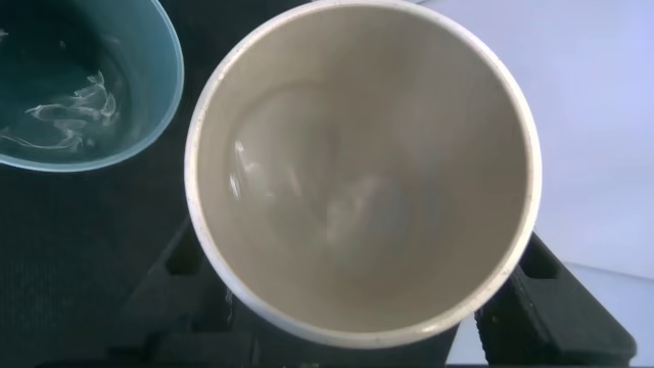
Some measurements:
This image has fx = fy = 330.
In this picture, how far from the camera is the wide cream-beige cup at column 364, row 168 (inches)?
4.9 in
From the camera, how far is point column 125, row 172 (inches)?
7.8 in
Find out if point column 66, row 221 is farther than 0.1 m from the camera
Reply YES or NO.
YES
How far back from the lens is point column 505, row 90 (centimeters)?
7.6 cm
